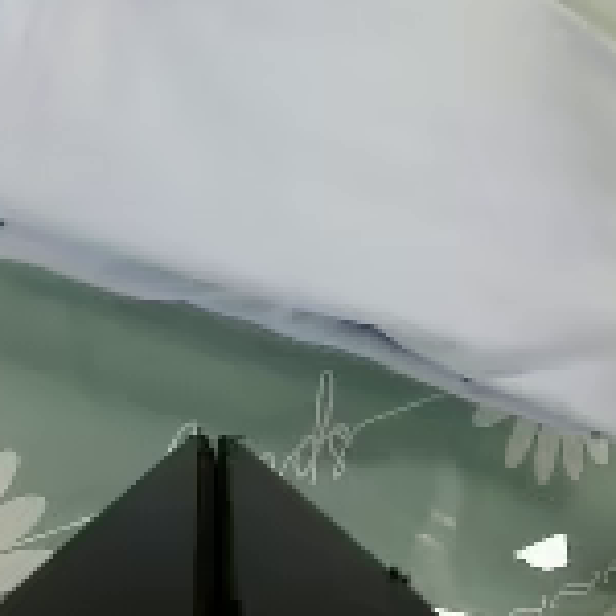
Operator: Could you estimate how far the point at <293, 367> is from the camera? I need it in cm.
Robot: 38 cm
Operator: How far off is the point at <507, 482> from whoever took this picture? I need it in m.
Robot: 0.44 m
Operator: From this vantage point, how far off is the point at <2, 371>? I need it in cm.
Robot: 32 cm
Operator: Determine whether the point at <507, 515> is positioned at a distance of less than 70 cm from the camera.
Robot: Yes
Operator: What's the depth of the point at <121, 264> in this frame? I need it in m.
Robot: 0.34 m
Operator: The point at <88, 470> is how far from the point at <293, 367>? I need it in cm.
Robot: 9 cm
